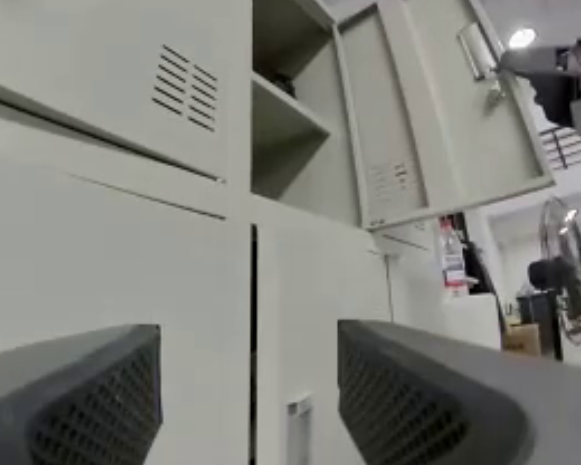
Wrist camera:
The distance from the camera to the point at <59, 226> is 168 millimetres.
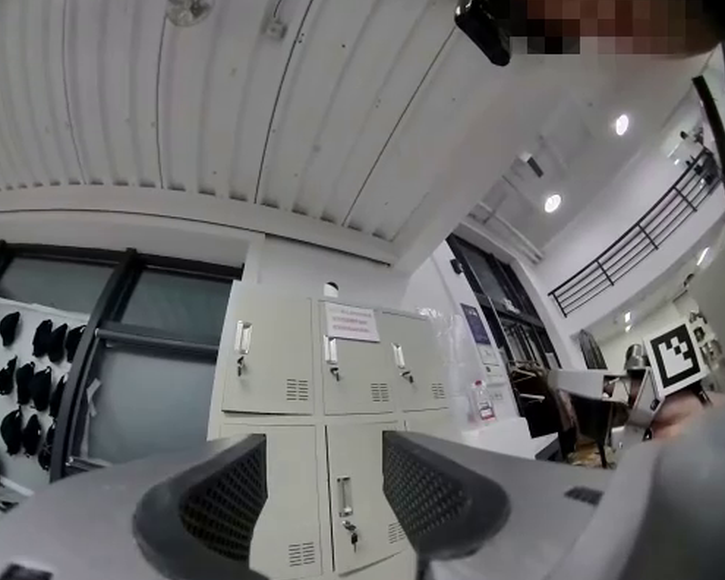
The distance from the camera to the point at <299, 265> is 1543 millimetres.
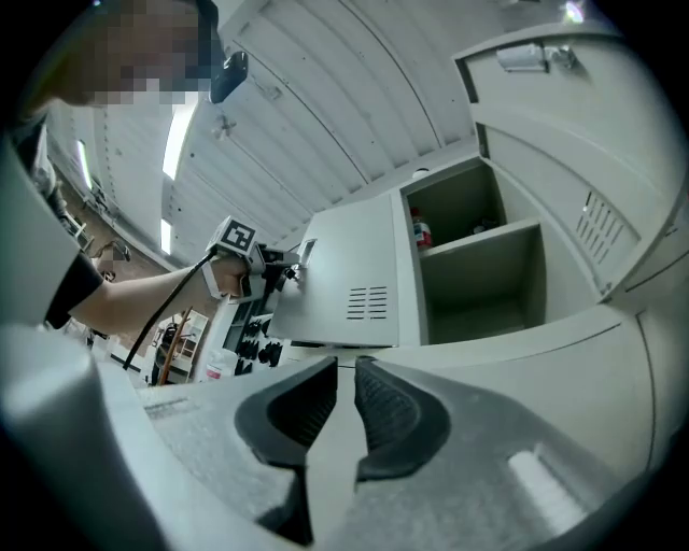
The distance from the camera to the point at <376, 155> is 1204 millimetres.
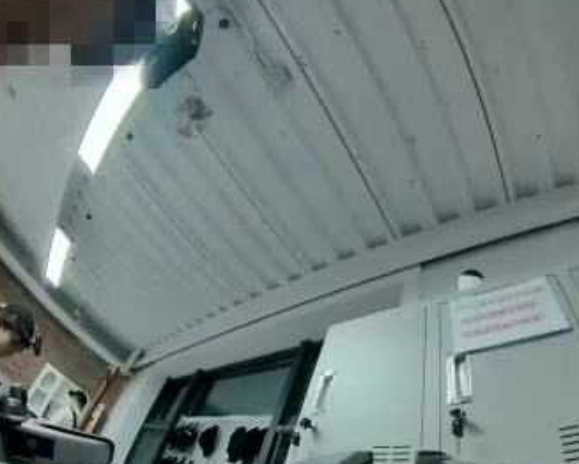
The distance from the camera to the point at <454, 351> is 378 millimetres.
